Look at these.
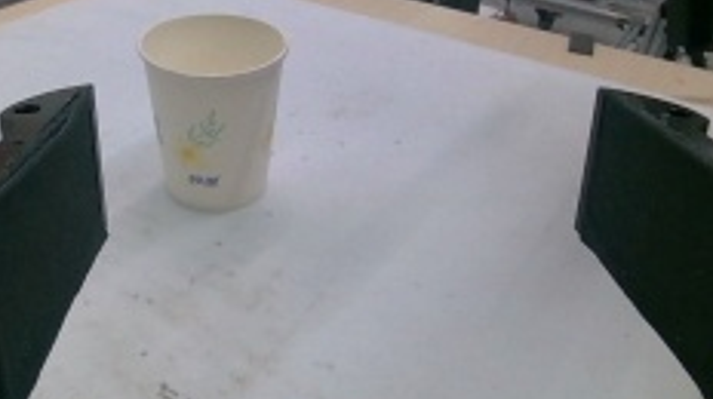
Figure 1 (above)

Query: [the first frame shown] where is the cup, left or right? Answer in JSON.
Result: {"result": "left"}
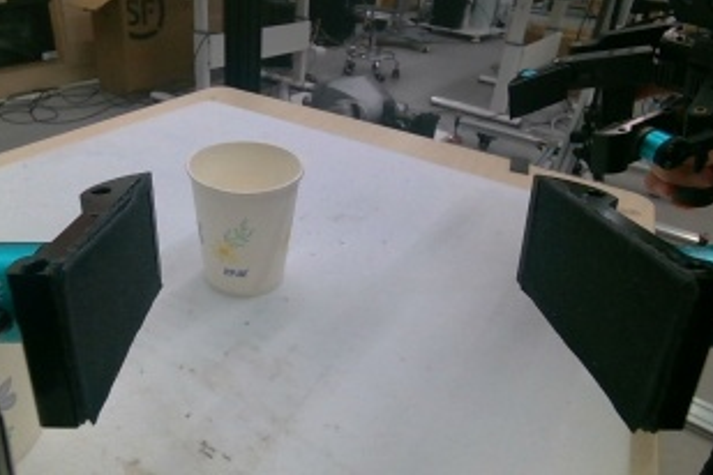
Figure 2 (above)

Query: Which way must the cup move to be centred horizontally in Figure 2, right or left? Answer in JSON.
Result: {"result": "right"}
